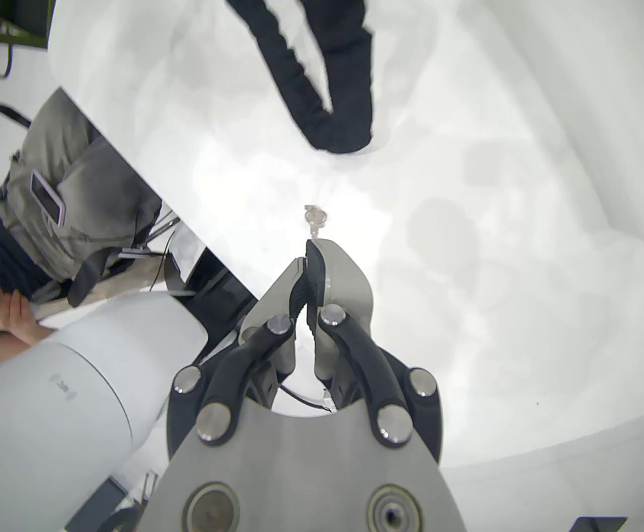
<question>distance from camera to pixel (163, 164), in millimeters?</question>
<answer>354mm</answer>
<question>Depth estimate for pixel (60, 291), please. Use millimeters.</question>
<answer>716mm</answer>
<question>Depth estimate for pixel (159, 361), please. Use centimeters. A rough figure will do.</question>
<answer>38cm</answer>
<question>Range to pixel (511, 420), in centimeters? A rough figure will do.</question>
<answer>29cm</answer>
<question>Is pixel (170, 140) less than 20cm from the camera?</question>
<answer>No</answer>
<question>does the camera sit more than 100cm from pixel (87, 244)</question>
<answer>No</answer>
